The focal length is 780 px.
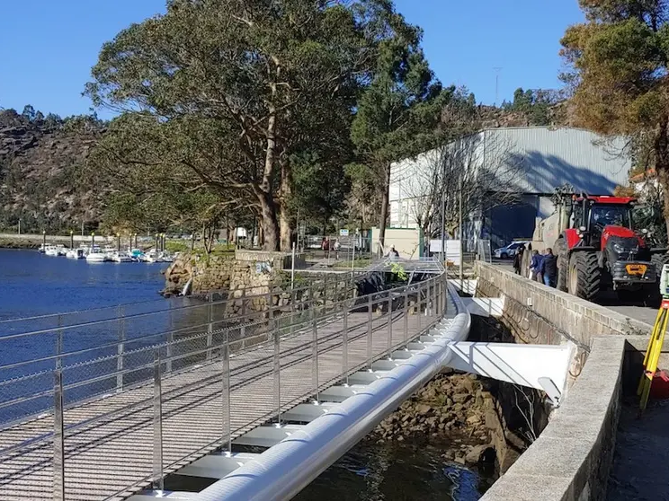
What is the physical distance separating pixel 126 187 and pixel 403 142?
49.0 ft

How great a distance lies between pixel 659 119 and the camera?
2460cm

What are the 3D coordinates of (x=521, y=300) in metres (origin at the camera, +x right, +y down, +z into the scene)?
(4.58, 1.22, 19.03)

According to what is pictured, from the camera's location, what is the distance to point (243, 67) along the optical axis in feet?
118

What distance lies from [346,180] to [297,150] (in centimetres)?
524

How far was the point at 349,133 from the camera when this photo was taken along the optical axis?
44499 millimetres

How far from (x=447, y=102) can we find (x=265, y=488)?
4157 cm

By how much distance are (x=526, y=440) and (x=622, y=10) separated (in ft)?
58.2

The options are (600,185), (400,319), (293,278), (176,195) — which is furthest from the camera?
(600,185)

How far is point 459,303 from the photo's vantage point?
20.0m

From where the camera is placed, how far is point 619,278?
17.8 m

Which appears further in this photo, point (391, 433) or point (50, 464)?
point (391, 433)

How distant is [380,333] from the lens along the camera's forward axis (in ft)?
44.6

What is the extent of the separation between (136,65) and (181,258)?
24.0 m

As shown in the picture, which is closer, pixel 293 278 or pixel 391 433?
pixel 391 433

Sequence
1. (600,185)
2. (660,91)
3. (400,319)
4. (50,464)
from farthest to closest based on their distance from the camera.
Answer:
(600,185), (660,91), (400,319), (50,464)

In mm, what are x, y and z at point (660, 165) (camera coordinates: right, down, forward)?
(11175, -2913, 26675)

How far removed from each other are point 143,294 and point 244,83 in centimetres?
2389

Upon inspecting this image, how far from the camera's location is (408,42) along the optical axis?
149 feet

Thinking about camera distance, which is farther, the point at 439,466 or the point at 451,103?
the point at 451,103

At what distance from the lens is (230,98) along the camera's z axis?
119 ft

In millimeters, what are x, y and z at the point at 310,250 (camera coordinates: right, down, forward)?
(-1900, 36, 62065)

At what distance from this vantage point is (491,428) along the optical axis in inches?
662
